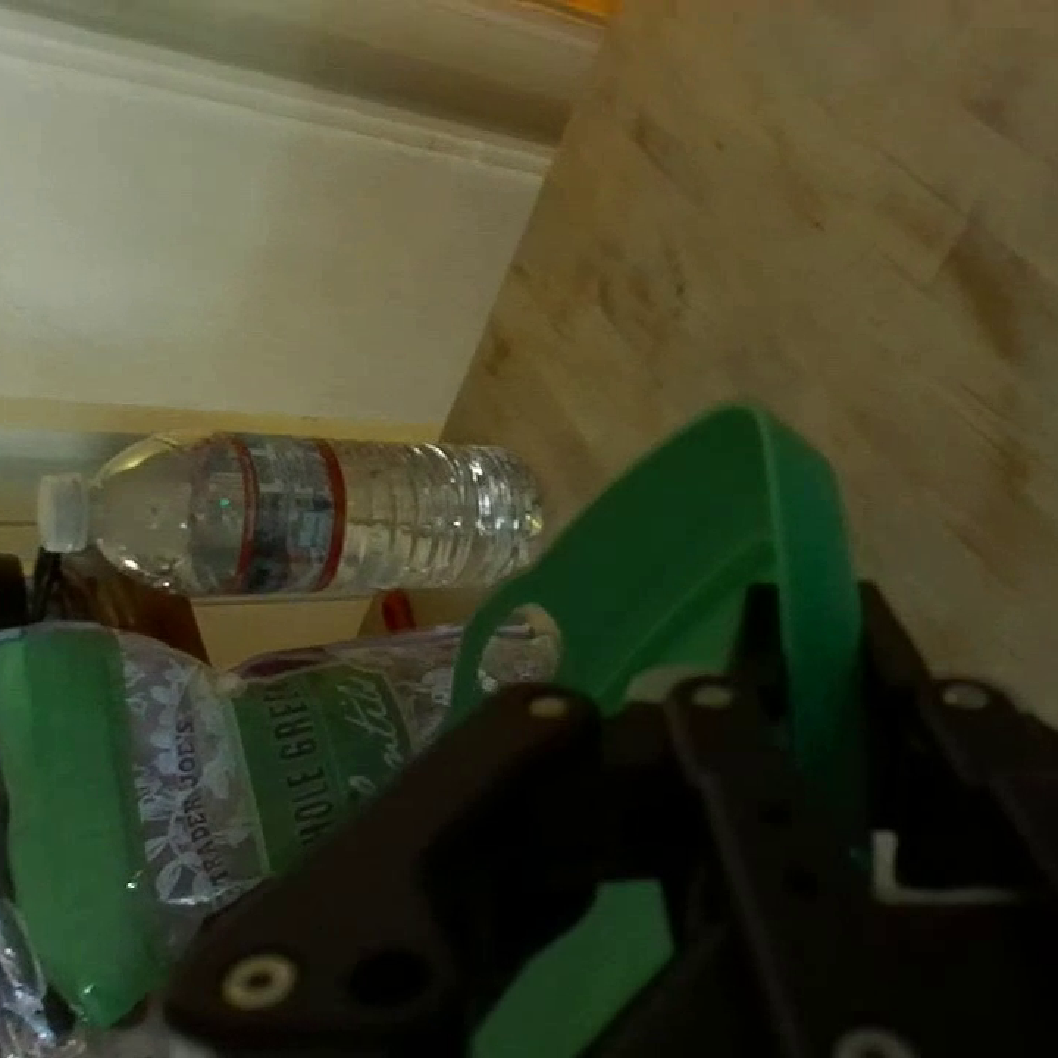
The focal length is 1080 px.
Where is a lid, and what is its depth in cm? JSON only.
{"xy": [59, 487], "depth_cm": 37.7}
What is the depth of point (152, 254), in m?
1.468
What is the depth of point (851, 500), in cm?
33.8
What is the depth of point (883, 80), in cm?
33.0
